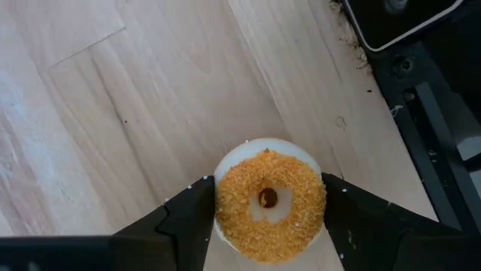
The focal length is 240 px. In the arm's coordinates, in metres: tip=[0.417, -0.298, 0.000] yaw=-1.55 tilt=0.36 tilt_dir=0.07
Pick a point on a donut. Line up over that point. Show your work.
Donut: at (271, 205)
Where the gripper would land: (264, 180)
Error right in the picture ≈ 0.001 m
Error up in the picture ≈ -0.006 m
Picture right, in the arm's axes = (cos(yaw), sin(yaw)) = (cos(-1.55), sin(-1.55)) = (0.021, -1.000)
Picture up, in the arm's axes = (-sin(yaw), cos(yaw)) = (1.000, 0.021)
Move = error right × picture right + error up × picture up = 0.001 × (0.021, -1.000) + (-0.006) × (1.000, 0.021) = (-0.006, -0.001) m
Goal = tip + move = (0.417, -0.298) + (-0.006, -0.001) = (0.411, -0.299) m
Distance to move = √((-0.006)² + (-0.001)²) = 0.006 m
Lined up before moving (within 0.02 m)? 0.006 < 0.02, so yes
